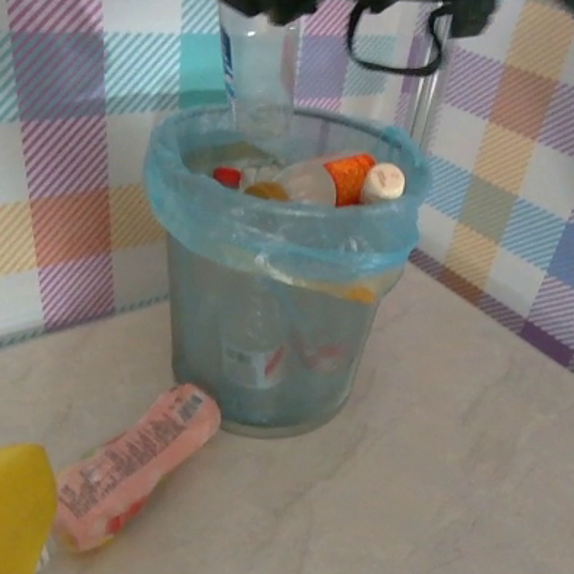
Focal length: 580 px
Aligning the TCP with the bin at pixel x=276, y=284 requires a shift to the left.
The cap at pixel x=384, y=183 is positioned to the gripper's right.
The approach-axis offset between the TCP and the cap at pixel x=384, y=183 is 0.38 m.
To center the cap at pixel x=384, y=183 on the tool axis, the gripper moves 0.05 m to the right and 0.08 m down.
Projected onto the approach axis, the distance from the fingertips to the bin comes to 0.37 m.
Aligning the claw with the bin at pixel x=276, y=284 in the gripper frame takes 0.04 m to the left and 0.17 m down.
